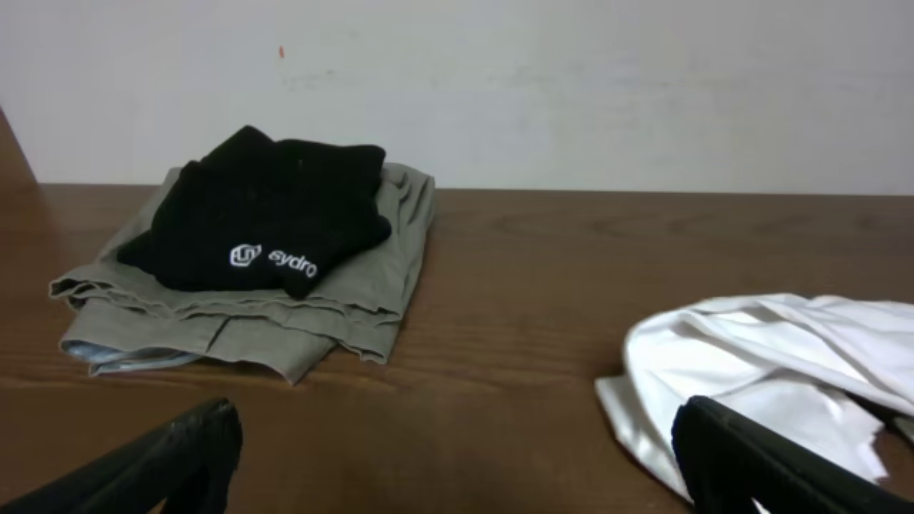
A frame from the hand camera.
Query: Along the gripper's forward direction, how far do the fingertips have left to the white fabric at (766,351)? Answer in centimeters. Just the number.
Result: 15.4
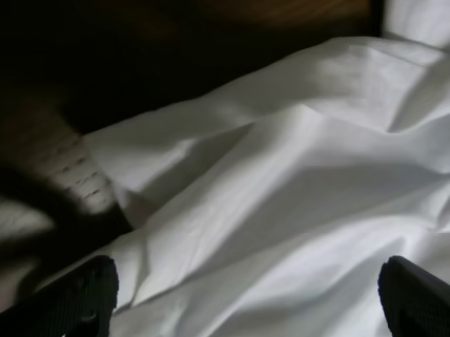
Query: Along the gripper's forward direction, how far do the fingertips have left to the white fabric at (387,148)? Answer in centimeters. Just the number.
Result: 6.6
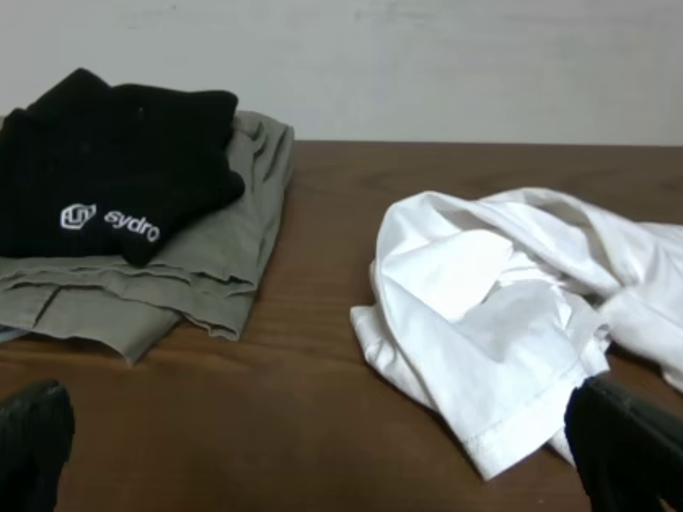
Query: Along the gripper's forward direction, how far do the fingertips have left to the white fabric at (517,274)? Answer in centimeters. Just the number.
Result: 22.4
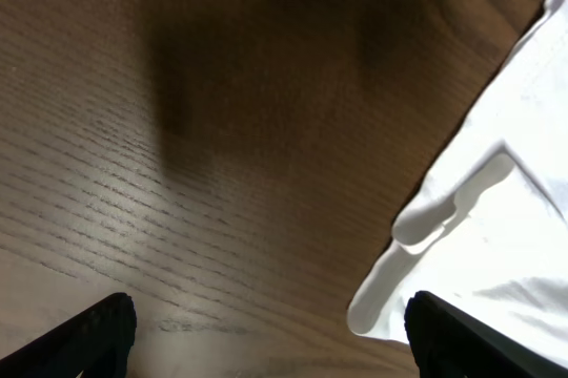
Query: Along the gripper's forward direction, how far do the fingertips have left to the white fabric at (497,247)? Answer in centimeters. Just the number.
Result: 9.7
